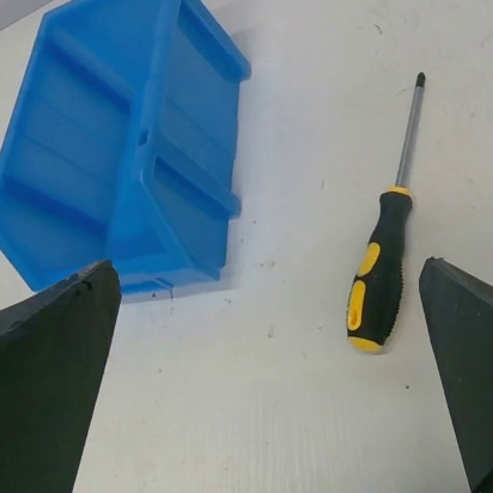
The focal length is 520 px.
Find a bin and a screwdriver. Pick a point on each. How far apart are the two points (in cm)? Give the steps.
Bin: pixel (115, 134), depth: about 49.6 cm
Screwdriver: pixel (381, 268), depth: about 30.5 cm
Offset in the image plane: about 24.1 cm
Depth offset = 49.6 - 30.5 = 19.1 cm
Total distance = sqrt(offset in the image plane^2 + depth offset^2) = sqrt(24.1^2 + 19.1^2) = 30.8 cm
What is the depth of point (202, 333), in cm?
37.3
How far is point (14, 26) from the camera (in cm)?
75.6
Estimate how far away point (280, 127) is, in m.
0.419
